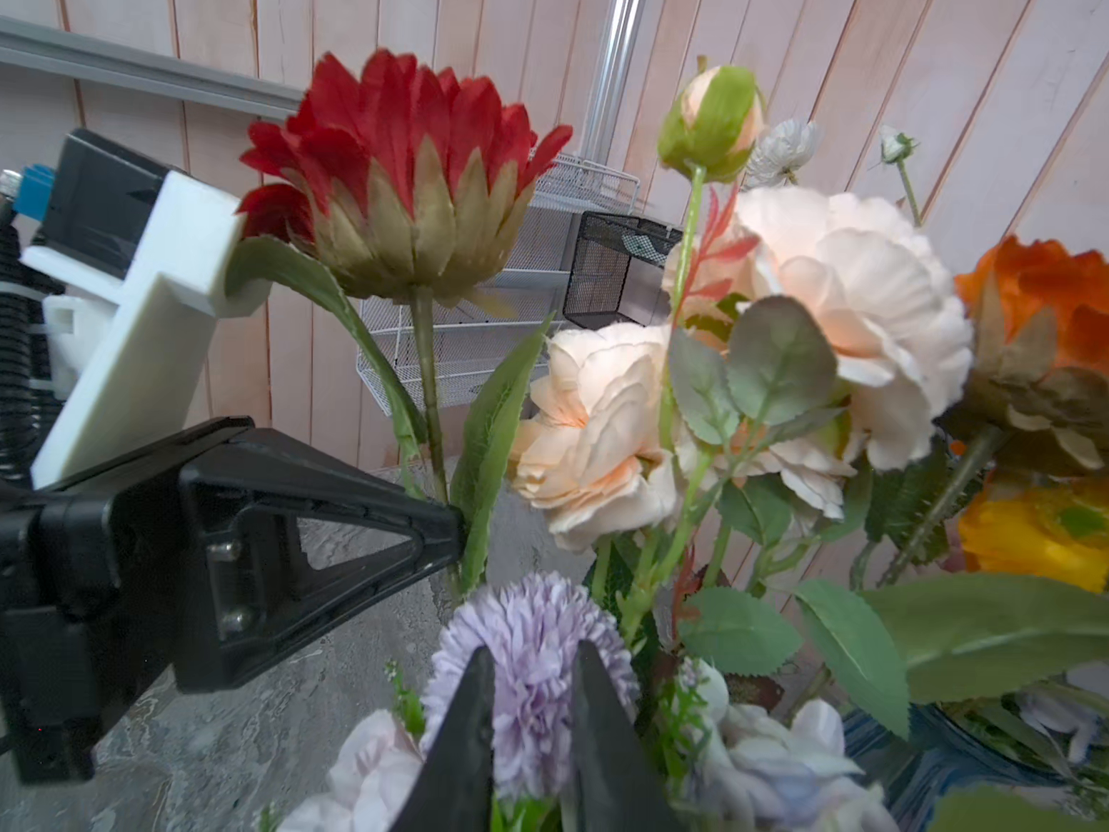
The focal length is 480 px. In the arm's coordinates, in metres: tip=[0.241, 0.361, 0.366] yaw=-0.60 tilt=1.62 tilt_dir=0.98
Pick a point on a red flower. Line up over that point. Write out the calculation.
Red flower: pixel (397, 167)
Where the gripper would land: (562, 674)
Offset right in the image: about -0.057 m
Offset up in the image: about 0.070 m
Image right, in the arm's axes = (cos(yaw), sin(yaw)) = (cos(-0.60), sin(-0.60)) = (0.825, -0.565)
Image up, in the arm's axes = (-sin(yaw), cos(yaw)) = (0.565, 0.825)
Move = offset right * image right + offset up * image up = -0.057 * (0.825, -0.565) + 0.070 * (0.565, 0.825) = (-0.007, 0.090) m
Target = tip + move = (0.241, 0.361) + (-0.007, 0.090) = (0.234, 0.451) m
Distance to move = sqrt((-0.007)^2 + 0.090^2) = 0.090 m
Already lined up (within 0.02 m)? 0.090 >= 0.02, so no
